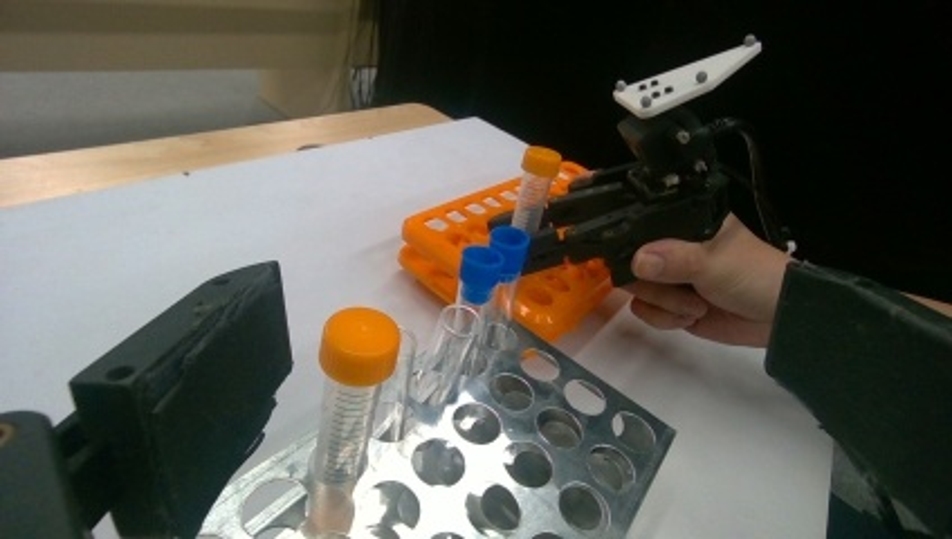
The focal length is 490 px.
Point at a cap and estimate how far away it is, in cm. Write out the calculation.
Location: (362, 331)
Opposite edges: (319, 346), (398, 346)
Size in the image = 398 - 319 = 79 px
Physical size: about 2.0 cm
Distance from the camera = focal length * physical size / size in the image = 490 * 2.0 / 79 = 12.4 cm
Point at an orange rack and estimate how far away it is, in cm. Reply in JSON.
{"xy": [560, 293], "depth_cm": 31.0}
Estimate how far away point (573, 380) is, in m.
0.214
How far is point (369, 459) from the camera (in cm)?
16.0
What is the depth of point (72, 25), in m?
1.184
